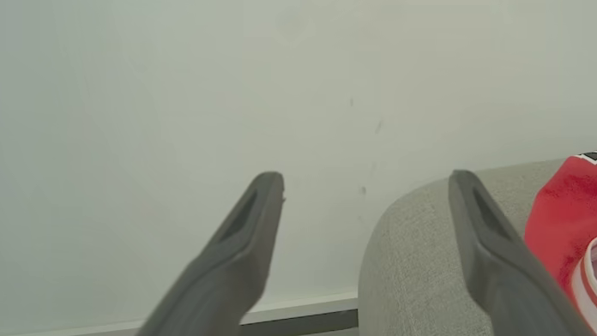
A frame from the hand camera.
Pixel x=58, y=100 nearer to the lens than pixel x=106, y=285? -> yes
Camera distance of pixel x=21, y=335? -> Somewhere near 72.6 cm.
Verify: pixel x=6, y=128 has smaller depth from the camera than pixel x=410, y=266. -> no
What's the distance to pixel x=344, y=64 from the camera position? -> It's roughly 48.7 cm from the lens.
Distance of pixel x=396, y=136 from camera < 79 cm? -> yes
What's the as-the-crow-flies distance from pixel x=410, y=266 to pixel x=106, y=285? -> About 50.7 cm, straight-line.
